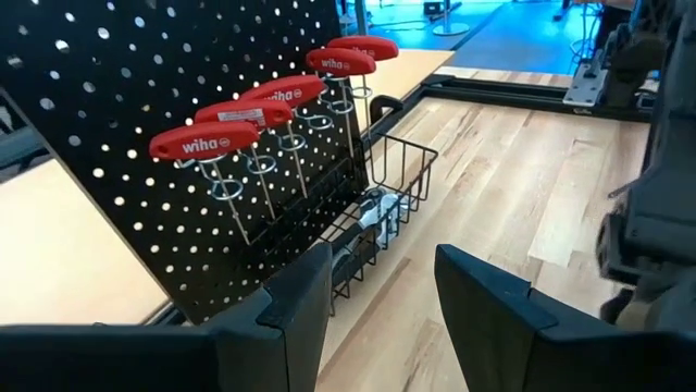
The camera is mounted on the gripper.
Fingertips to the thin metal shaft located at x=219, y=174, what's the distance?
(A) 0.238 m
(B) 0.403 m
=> (A) 0.238 m
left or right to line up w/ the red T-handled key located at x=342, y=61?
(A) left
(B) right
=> (A) left
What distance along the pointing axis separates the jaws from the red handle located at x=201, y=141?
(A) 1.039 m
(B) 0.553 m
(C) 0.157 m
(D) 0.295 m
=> (C) 0.157 m
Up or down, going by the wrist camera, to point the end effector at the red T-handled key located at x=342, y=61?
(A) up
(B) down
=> (A) up
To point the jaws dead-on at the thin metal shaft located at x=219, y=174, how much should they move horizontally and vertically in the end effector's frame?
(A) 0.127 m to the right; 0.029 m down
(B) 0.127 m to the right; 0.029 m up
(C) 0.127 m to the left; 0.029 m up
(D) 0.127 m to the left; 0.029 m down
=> (D) 0.127 m to the left; 0.029 m down
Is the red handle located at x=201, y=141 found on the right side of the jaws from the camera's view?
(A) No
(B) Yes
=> (A) No
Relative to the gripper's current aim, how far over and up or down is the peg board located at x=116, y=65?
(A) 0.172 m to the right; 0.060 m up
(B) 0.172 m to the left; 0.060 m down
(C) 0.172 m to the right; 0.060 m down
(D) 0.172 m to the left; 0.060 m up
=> (D) 0.172 m to the left; 0.060 m up
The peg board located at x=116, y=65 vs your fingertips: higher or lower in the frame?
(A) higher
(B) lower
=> (A) higher
